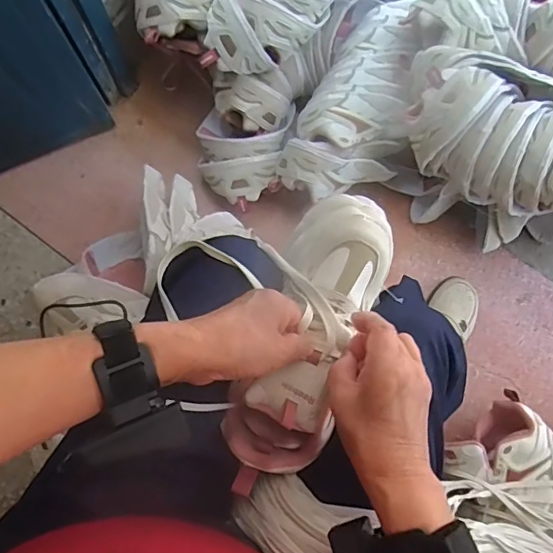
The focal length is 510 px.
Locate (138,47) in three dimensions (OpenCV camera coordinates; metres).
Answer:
(-0.276, -0.457, 1.020)

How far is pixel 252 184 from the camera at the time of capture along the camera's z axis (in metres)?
0.919

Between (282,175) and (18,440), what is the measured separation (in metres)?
0.673

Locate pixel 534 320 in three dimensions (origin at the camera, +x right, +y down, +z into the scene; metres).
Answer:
(0.479, 0.081, 0.951)

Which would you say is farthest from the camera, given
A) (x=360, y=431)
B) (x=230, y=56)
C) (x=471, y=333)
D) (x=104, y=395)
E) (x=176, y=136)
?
(x=176, y=136)

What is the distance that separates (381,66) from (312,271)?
0.583 metres

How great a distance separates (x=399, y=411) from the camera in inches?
13.59

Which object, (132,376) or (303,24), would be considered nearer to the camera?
(132,376)

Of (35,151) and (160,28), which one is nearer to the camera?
(160,28)

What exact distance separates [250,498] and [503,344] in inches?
25.84

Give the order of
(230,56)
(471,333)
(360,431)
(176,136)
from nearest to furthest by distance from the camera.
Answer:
(360,431)
(230,56)
(471,333)
(176,136)

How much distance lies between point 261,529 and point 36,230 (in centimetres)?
75.5

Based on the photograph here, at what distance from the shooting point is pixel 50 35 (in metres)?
0.786

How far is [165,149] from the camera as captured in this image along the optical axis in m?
1.011

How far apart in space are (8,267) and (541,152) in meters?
0.938

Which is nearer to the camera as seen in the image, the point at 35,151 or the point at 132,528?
the point at 132,528

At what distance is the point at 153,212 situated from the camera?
0.801 metres

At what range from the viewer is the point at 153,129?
1.024 meters

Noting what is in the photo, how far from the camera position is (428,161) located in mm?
832

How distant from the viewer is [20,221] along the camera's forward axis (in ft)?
3.163

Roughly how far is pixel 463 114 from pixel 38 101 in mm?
705

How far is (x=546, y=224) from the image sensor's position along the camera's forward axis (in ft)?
3.298

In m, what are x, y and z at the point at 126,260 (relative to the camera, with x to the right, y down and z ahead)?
(-0.254, -0.027, 0.866)
